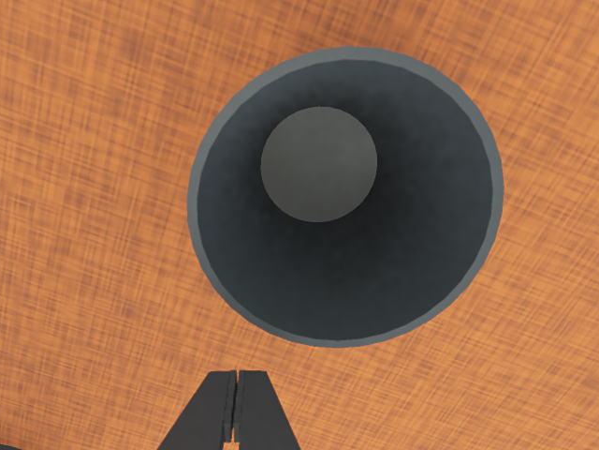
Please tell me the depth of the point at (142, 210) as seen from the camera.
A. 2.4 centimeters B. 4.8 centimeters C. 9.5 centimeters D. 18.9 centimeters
D
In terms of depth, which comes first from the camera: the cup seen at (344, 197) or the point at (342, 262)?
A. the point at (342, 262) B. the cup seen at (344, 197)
A
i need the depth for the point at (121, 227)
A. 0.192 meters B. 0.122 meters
A
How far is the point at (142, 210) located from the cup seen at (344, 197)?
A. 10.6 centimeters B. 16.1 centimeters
A
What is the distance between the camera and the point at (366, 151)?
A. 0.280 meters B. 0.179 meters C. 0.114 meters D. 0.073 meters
B
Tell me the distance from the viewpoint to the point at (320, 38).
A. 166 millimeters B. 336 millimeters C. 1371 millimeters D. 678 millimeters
A
